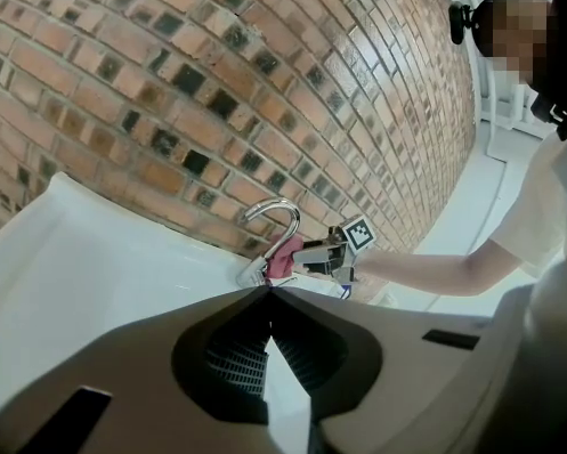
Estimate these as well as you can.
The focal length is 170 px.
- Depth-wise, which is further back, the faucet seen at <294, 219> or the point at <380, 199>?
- the point at <380, 199>
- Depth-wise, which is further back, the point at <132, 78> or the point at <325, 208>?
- the point at <325, 208>
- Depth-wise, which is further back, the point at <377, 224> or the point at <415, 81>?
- the point at <377, 224>
